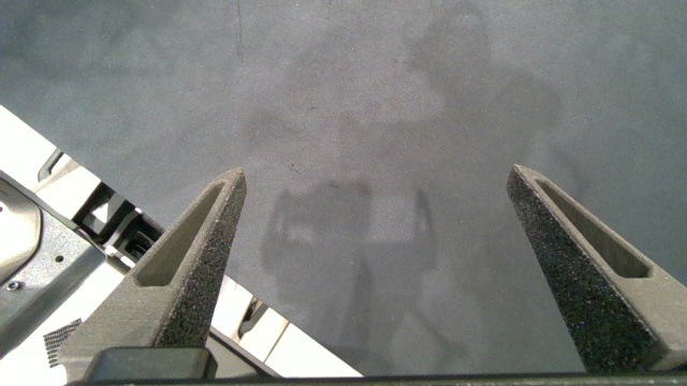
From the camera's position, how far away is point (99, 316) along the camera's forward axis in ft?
0.23

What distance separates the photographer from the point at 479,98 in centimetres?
25.8

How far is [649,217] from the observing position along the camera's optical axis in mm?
263

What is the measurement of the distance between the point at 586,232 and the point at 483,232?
0.17 metres

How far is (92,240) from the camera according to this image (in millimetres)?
311

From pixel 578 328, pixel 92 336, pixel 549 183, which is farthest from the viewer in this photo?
pixel 549 183

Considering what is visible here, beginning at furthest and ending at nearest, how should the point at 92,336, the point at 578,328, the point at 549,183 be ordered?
1. the point at 549,183
2. the point at 578,328
3. the point at 92,336

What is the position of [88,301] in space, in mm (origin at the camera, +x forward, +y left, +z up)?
(287, 216, -90)

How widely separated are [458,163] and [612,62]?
0.14m

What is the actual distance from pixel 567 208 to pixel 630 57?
239mm

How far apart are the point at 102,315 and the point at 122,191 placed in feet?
0.74

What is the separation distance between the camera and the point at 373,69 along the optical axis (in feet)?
0.84

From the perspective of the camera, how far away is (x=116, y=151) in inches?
10.14

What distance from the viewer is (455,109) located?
0.26 metres

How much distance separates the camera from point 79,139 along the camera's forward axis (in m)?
0.26

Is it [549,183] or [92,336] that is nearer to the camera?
[92,336]

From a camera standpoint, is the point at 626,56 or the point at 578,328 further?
the point at 626,56

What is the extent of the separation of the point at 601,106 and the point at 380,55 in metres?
0.17

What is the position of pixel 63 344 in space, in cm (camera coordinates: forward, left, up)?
(6.5, 5.3, -2.8)

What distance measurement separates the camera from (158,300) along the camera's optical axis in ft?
0.24

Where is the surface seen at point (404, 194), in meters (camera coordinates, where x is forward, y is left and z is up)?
(0.261, -0.042, -0.001)

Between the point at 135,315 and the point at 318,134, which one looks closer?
the point at 135,315
